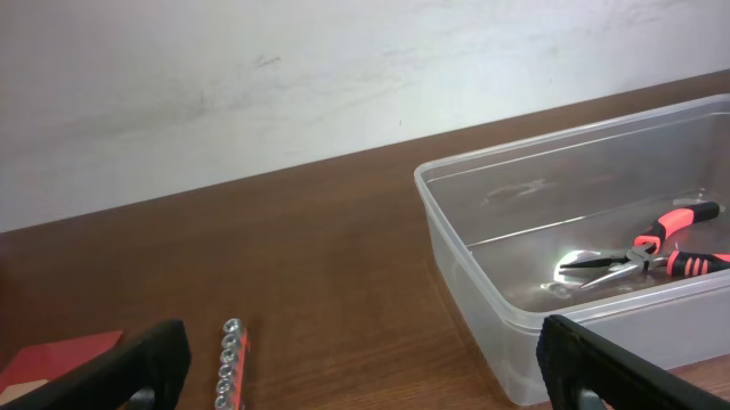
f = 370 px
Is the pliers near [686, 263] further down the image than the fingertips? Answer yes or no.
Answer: no
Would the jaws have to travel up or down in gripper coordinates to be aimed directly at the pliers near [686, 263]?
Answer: down
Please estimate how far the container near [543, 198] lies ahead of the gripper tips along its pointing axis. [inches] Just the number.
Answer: 10.0
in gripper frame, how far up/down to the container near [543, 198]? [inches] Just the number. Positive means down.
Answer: 3.1
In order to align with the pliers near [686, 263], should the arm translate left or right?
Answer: right
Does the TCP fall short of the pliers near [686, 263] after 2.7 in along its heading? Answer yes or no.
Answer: yes
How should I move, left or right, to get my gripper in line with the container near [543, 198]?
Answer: right
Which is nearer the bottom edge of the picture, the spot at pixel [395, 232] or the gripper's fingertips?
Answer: the gripper's fingertips
